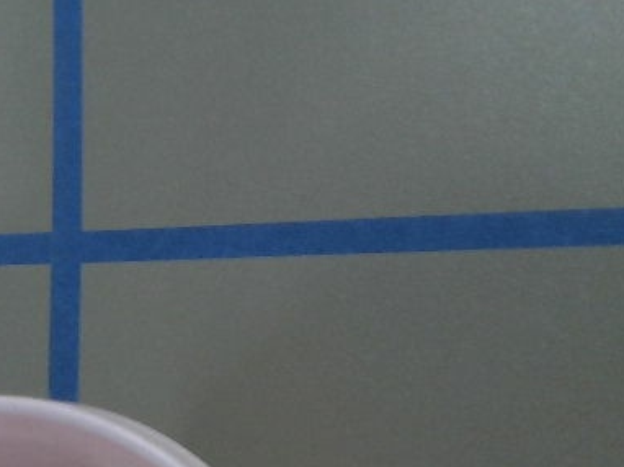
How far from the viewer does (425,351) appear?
0.209 m

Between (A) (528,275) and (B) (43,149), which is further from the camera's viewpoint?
(B) (43,149)

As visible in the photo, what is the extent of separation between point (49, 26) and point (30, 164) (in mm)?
45

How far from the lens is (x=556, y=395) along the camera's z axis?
203mm

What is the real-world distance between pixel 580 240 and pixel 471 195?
0.101ft

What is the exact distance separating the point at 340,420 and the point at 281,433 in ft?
0.056

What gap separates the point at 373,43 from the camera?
0.224 meters

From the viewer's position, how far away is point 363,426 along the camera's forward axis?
208 millimetres

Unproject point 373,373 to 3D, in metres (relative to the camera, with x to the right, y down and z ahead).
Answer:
(0.017, 0.039, 0.210)

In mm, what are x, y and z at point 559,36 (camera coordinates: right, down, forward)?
(68, -54, 218)

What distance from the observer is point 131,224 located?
226mm

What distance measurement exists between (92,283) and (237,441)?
65 millimetres

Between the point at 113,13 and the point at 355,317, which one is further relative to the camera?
the point at 113,13

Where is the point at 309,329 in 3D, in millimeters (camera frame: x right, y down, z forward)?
(-1, 27, 214)

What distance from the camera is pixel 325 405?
21.0 centimetres

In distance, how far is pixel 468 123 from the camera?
0.217m

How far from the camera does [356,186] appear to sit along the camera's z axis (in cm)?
21.8

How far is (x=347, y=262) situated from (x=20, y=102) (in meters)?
0.117

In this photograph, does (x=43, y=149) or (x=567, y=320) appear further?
(x=43, y=149)

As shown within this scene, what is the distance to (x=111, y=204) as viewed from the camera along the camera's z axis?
0.747ft
